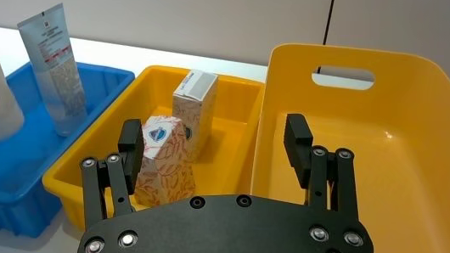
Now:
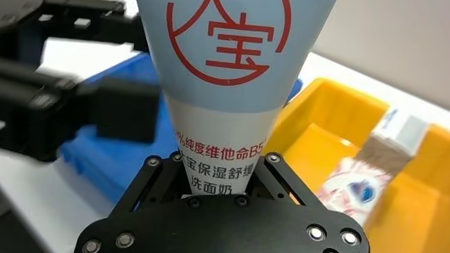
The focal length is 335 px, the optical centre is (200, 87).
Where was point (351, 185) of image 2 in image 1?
[151, 131]
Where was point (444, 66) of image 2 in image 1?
[247, 34]
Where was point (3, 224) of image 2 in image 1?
out of view
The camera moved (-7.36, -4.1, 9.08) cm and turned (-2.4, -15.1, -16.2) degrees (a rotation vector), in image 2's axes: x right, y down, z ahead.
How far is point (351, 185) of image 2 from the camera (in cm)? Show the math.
In image 1: (151, 131)
Lens distortion: small
Without the rotation = (151, 131) rotated by (2.4, 15.1, 16.2) degrees = (230, 114)
Parallax in x = 230 − 351 = -121 px
Pixels from centre = 230 − 200 = 30 px
Depth = (focal length × move right − pixels from centre × move ahead) / parallax = (335 × (-7.36) − 30 × 9.08) / (-121) = (-2465.6 − 272.4) / (-121) = -2738 / (-121) = 22.6 cm
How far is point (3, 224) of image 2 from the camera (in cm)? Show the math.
In image 1: out of view, so can't triangulate
Depth by eye ≈ 89.7 cm
